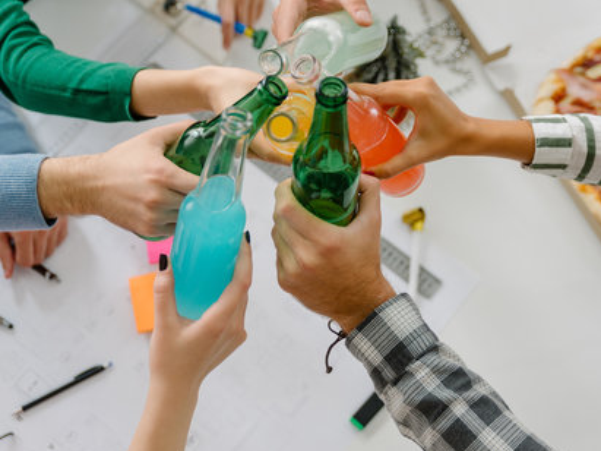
Ranking the bottle with orange drink at (360, 126) and pixel (94, 144) by depth, the farther comes out as pixel (94, 144).
Ranking pixel (220, 30) and pixel (183, 262) by depth, the farther comes out as pixel (220, 30).
Measured from the camera, the green glass bottle at (328, 158) is eighty-six centimetres away.
From the viewpoint of this photo, pixel (304, 224) is eighty-nine centimetres away.
Along the camera's viewing axis, the bottle with blue drink at (212, 220) is seventy-nine centimetres out.
distance from the bottle with orange drink at (360, 126) to the green glass bottle at (328, 158) is roughly thirteen centimetres
